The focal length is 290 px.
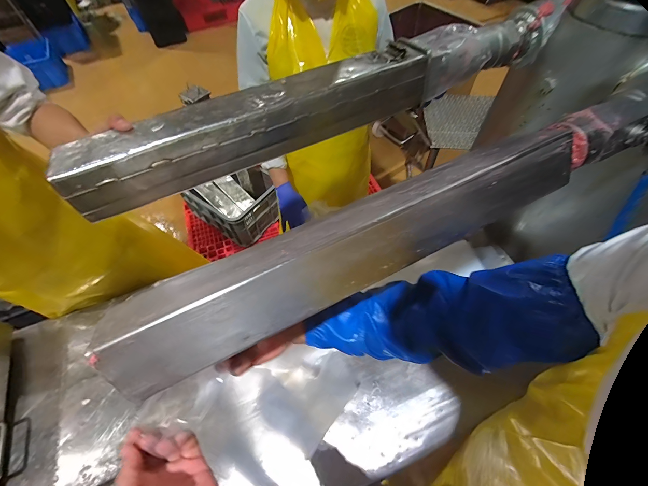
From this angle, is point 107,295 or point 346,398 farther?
point 107,295

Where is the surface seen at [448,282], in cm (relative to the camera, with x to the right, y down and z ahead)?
(17.5, 5.6, 40.8)

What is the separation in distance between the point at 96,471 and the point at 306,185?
915 mm

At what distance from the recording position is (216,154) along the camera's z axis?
0.46m

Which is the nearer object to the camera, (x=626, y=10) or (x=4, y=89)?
(x=626, y=10)

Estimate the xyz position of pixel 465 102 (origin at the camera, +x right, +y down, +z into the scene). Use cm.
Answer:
(78.6, -78.1, 161.7)

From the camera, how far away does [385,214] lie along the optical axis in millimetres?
329

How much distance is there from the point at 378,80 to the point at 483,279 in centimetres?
36.0

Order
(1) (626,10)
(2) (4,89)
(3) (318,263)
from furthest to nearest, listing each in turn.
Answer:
1. (2) (4,89)
2. (1) (626,10)
3. (3) (318,263)

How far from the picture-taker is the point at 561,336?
28.5cm

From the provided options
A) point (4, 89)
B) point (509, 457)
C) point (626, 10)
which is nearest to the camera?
point (509, 457)

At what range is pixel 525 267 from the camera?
1.042ft

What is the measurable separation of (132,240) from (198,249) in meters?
0.76

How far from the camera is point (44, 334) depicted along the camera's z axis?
2.713 feet

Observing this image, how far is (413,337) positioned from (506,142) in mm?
308

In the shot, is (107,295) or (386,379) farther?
(107,295)

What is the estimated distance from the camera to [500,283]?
1.060 ft

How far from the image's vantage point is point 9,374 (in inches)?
29.75

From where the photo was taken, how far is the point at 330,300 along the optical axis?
33.4 centimetres

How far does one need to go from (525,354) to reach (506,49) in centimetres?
58.4

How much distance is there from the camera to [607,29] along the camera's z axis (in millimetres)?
451

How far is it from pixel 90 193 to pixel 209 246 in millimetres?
1230

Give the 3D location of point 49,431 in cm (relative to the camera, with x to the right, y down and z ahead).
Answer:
(-66.4, 45.7, 70.2)
